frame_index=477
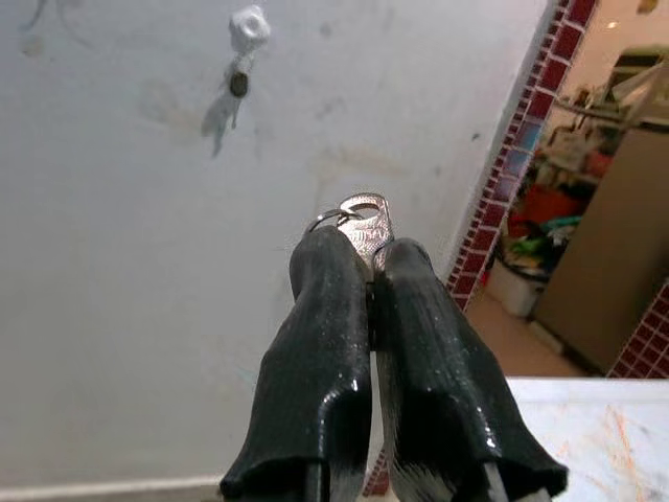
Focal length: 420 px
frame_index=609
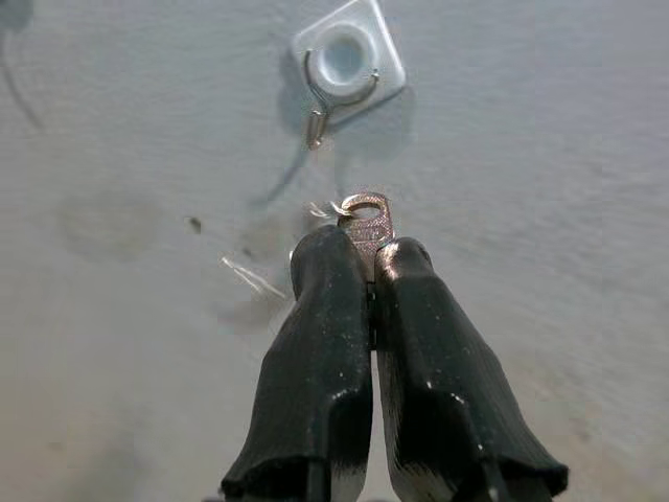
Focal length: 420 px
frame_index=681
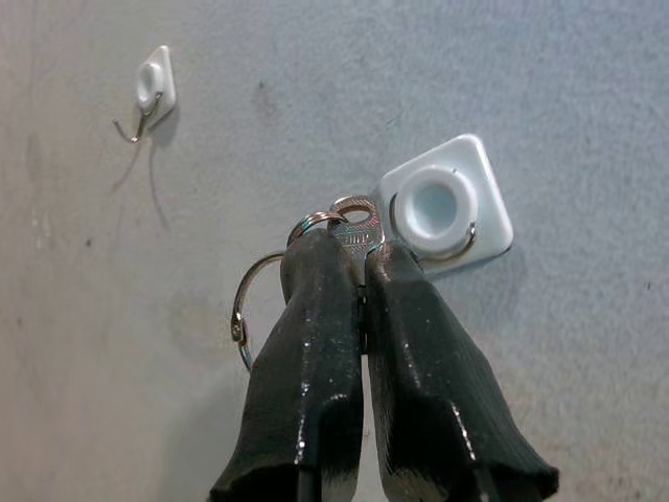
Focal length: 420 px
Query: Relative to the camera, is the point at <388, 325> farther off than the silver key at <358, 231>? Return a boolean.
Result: false
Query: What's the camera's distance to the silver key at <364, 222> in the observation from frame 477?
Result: 11.7 centimetres
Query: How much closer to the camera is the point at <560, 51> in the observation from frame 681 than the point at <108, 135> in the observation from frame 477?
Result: 49.4 centimetres
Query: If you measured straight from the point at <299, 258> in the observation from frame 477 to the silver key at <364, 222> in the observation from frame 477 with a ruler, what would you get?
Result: 2.9 centimetres
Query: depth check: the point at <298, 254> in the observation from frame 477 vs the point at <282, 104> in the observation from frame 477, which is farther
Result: the point at <282, 104> in the observation from frame 477
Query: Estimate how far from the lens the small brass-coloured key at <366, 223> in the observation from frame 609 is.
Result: 11.5 centimetres
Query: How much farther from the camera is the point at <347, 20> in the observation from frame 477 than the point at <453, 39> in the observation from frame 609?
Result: 50.4 centimetres
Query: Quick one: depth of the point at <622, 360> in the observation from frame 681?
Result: 12.7 centimetres
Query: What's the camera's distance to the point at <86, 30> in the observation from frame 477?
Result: 57.3 centimetres
